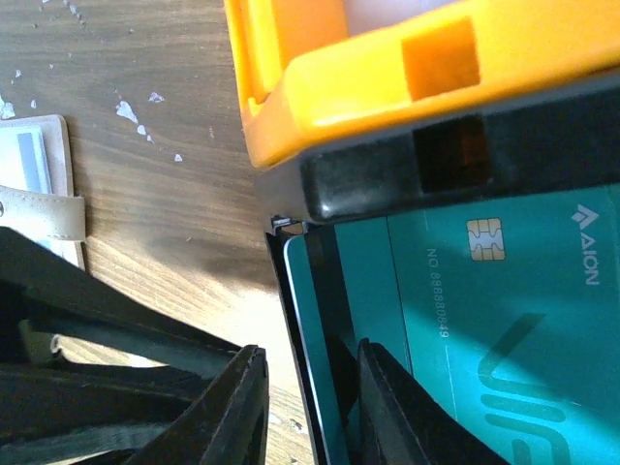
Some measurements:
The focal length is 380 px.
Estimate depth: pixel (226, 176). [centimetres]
14.9cm.
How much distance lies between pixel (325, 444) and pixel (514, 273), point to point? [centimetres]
6.8cm.
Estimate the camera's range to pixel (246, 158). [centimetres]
14.3cm.
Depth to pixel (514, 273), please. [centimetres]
10.6cm.
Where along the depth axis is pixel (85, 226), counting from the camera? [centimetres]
19.3cm.
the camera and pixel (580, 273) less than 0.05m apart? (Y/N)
N.
